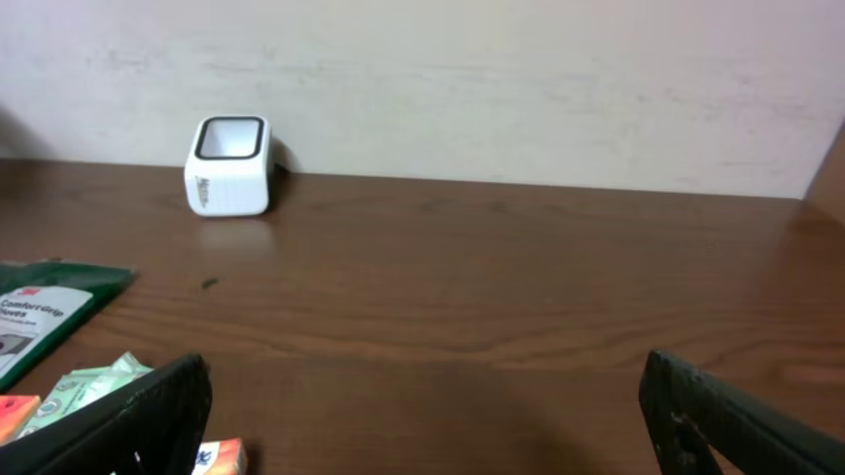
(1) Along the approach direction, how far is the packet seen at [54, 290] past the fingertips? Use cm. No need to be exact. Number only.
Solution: 22
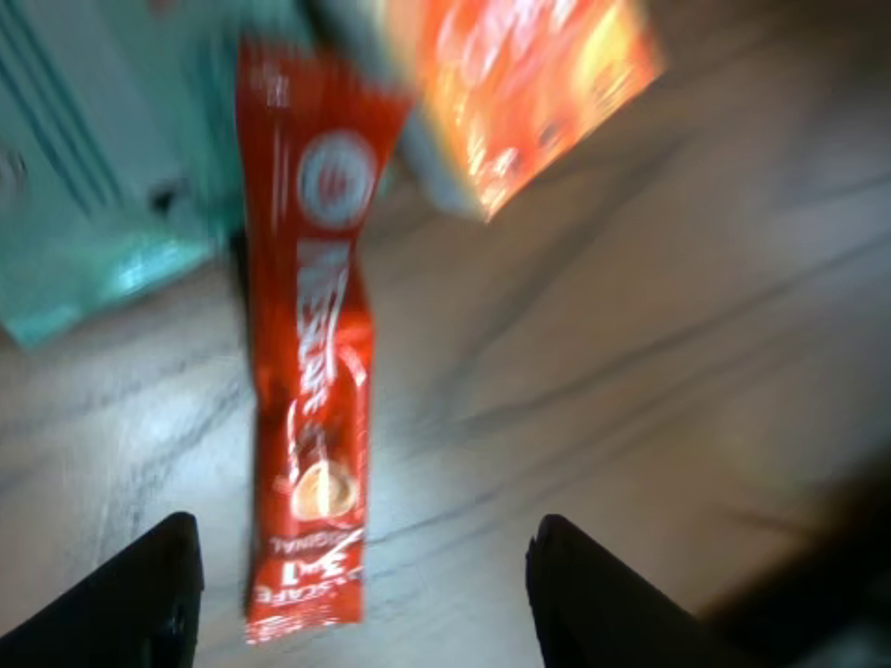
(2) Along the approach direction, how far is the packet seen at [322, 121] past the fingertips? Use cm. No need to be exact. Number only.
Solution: 5
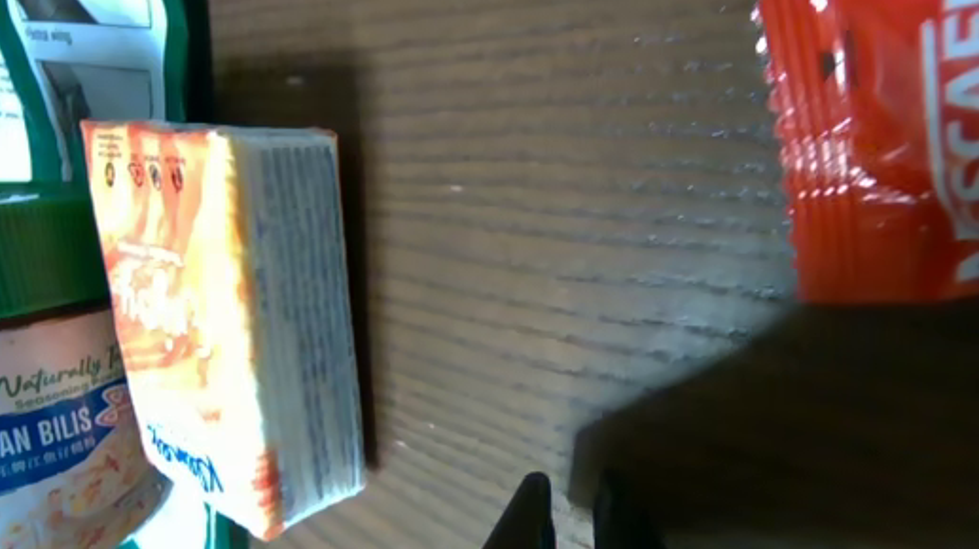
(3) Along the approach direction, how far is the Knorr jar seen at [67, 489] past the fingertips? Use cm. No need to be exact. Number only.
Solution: 3
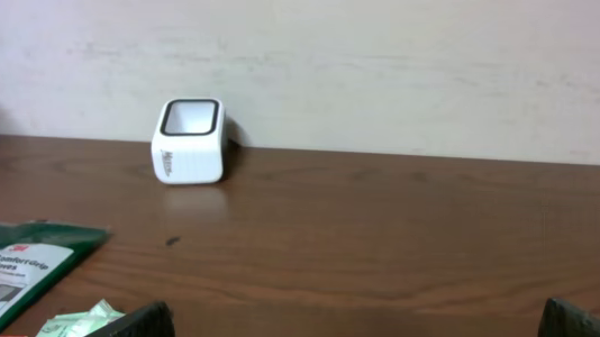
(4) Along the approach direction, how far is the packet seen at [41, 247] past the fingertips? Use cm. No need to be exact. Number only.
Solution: 22
